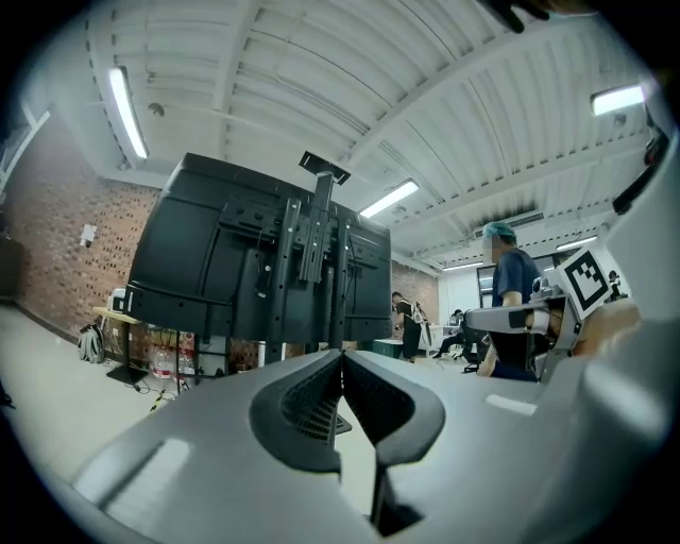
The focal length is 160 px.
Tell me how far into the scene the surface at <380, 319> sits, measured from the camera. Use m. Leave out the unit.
0.774
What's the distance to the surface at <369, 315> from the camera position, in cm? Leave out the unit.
74.2
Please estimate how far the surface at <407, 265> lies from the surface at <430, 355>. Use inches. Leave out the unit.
95.4
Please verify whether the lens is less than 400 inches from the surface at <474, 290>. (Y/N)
Y
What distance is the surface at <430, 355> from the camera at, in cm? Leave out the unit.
343.4
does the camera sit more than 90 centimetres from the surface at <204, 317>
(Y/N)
N
